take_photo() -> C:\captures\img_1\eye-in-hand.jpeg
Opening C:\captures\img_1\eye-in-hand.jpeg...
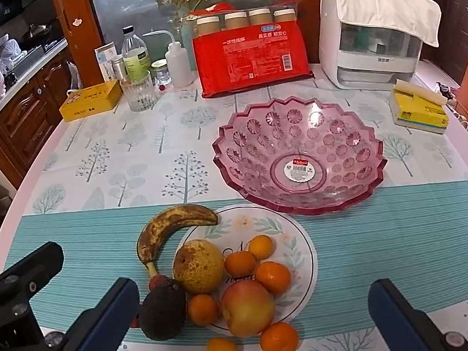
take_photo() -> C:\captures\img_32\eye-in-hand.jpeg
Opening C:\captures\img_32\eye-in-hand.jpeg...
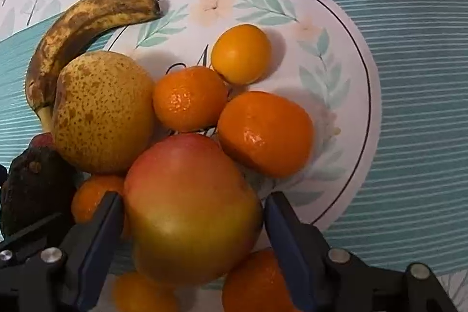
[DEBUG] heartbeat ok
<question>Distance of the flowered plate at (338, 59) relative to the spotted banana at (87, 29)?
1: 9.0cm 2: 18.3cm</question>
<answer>2: 18.3cm</answer>
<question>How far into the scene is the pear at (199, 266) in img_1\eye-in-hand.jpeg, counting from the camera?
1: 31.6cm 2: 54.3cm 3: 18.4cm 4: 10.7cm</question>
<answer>1: 31.6cm</answer>
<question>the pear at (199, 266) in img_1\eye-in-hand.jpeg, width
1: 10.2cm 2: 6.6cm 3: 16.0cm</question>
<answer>2: 6.6cm</answer>
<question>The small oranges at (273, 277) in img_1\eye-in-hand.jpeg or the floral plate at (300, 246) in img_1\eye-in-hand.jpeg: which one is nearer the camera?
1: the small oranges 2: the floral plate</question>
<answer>1: the small oranges</answer>
